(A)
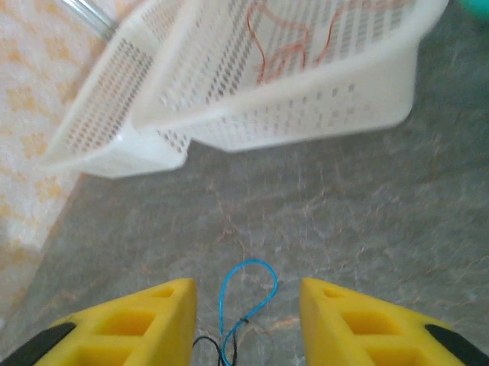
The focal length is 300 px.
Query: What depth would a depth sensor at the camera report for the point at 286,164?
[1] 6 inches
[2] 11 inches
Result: [2] 11 inches
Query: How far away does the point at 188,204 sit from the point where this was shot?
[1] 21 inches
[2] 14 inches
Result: [2] 14 inches
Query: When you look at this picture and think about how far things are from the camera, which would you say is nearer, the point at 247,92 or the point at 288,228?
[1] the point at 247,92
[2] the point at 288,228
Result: [1] the point at 247,92
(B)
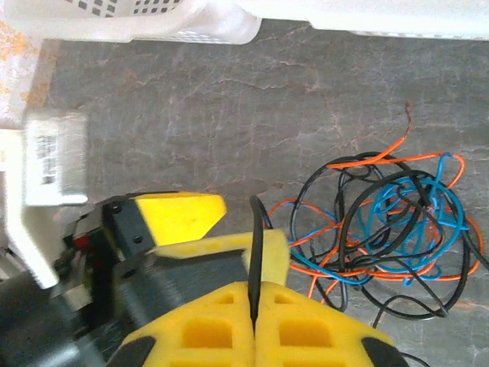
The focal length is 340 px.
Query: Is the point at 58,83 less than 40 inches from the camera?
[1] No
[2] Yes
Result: [2] Yes
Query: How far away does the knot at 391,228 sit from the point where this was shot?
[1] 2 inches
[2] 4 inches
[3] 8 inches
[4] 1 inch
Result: [3] 8 inches
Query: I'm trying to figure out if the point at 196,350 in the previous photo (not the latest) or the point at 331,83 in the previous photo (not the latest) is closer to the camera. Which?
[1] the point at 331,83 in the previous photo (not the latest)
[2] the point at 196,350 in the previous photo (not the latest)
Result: [1] the point at 331,83 in the previous photo (not the latest)
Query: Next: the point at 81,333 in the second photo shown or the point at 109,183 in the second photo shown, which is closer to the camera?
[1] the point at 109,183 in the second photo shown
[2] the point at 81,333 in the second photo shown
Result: [2] the point at 81,333 in the second photo shown
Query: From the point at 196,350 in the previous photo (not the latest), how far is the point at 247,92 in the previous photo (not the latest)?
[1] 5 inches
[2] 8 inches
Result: [2] 8 inches
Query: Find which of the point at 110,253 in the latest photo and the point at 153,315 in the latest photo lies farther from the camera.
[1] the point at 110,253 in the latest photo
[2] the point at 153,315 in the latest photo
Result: [1] the point at 110,253 in the latest photo
